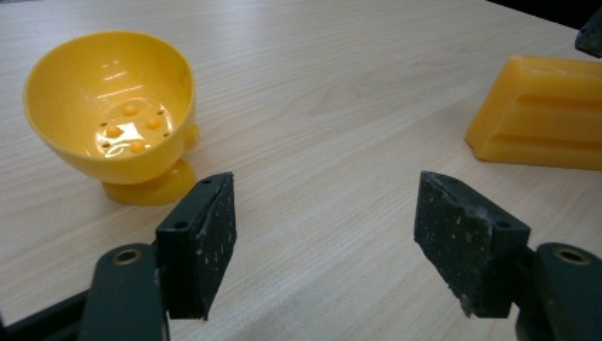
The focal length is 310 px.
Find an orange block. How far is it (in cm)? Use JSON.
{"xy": [535, 125], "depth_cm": 20.5}
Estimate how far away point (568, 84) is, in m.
0.18
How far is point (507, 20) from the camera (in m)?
0.50
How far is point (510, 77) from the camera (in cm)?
19.7
